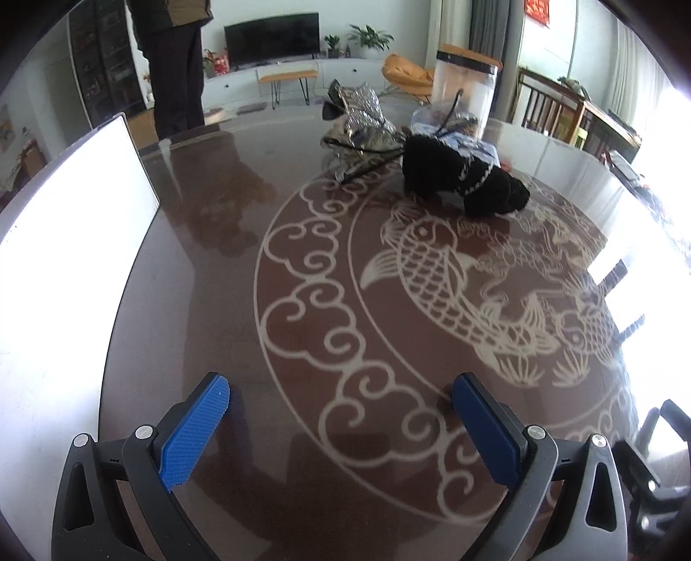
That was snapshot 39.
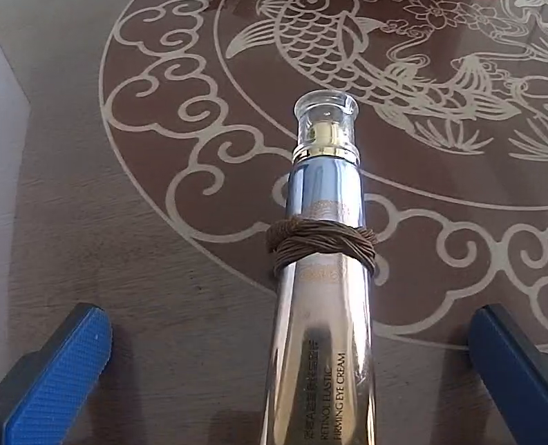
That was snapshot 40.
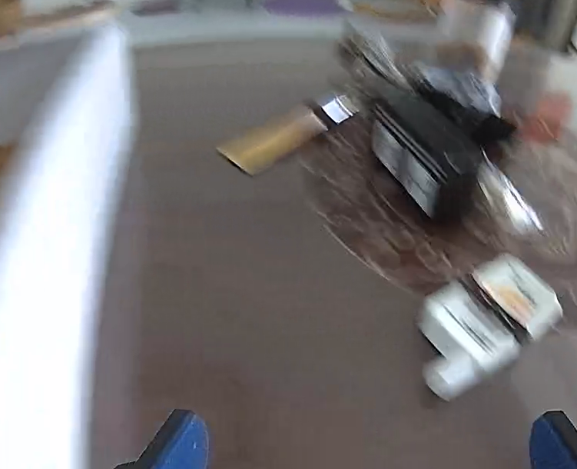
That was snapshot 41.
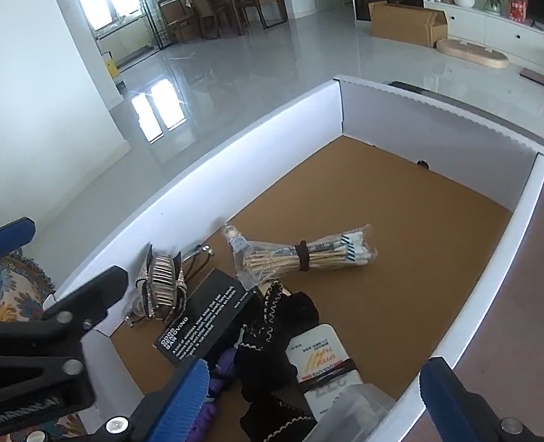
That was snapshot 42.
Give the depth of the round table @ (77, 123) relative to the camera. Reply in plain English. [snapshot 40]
Seen from the camera, the round table @ (77, 123) lies at a depth of 6.4 inches.
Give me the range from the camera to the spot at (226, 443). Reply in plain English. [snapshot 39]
The spot at (226, 443) sits 3.9 inches from the camera.
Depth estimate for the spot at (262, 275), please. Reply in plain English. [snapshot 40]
The distance from the camera to the spot at (262, 275) is 5.0 inches.
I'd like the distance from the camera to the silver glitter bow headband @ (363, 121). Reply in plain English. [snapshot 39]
The silver glitter bow headband @ (363, 121) appears at a camera distance of 7.6 inches.
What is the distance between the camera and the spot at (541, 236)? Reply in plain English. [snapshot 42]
The camera sees the spot at (541, 236) at a depth of 11.1 inches.
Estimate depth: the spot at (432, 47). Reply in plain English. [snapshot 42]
The spot at (432, 47) appears at a camera distance of 86.9 inches.
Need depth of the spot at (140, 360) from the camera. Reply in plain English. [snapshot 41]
The estimated depth of the spot at (140, 360) from the camera is 9.7 inches.
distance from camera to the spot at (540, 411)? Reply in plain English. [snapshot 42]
The spot at (540, 411) has a depth from the camera of 6.4 inches.
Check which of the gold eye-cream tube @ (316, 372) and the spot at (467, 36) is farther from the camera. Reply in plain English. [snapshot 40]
Between the gold eye-cream tube @ (316, 372) and the spot at (467, 36), the one lying at greater depth is the spot at (467, 36).
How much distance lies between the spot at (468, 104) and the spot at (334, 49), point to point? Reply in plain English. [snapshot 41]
Measured point to point, the spot at (468, 104) and the spot at (334, 49) are 10.3 inches apart.
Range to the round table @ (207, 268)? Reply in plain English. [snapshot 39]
Judging by eye, the round table @ (207, 268) is 6.2 inches from the camera.
